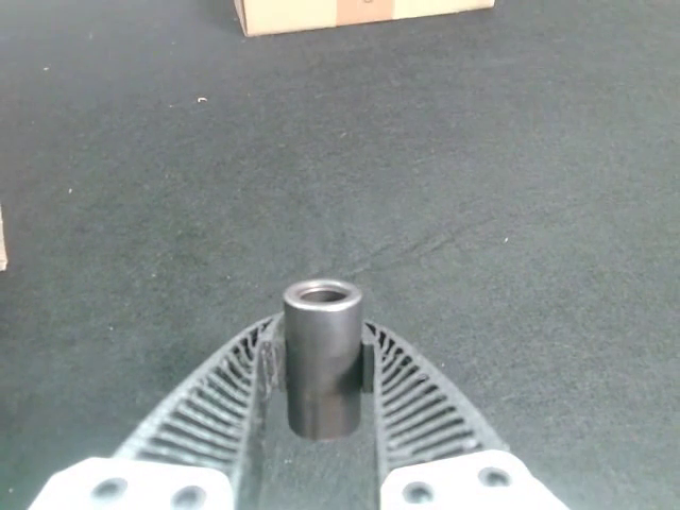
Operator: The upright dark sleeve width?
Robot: The upright dark sleeve has a width of 1.9 centimeters.
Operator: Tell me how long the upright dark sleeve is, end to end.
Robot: From one end to the other, the upright dark sleeve is roughly 4.0 centimeters.
